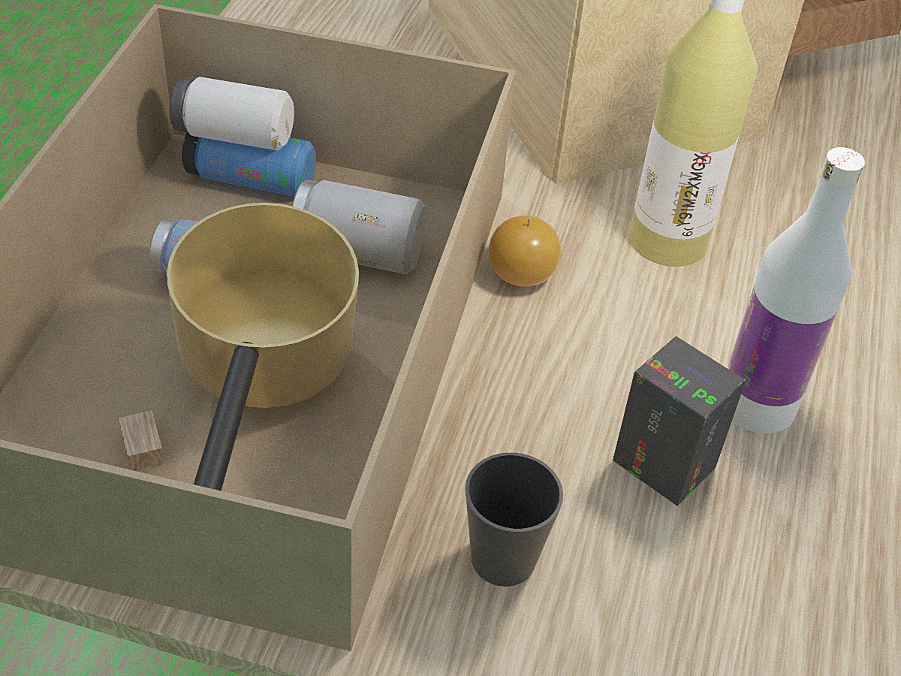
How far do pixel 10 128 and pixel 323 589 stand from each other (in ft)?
7.43

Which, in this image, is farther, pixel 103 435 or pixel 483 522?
pixel 103 435

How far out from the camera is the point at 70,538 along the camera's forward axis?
975mm

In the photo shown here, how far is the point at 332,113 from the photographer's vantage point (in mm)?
1373

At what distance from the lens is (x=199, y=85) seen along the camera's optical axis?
4.280 feet

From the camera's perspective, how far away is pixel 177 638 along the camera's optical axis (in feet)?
3.27

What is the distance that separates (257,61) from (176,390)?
0.40 meters

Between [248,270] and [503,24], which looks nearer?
[248,270]

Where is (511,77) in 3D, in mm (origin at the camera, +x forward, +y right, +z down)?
(1276, 63, -269)

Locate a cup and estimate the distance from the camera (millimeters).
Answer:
(513, 505), 1059 millimeters

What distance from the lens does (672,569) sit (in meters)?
1.07

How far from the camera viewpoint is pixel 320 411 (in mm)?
1166

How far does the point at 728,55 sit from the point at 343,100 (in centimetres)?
42.6

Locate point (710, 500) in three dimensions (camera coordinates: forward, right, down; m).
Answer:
(1.124, 0.237, 0.148)

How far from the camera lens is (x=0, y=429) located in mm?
1129

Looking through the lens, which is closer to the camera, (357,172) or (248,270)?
(248,270)

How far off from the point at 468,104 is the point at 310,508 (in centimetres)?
48.5

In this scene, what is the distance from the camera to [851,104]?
62.16 inches
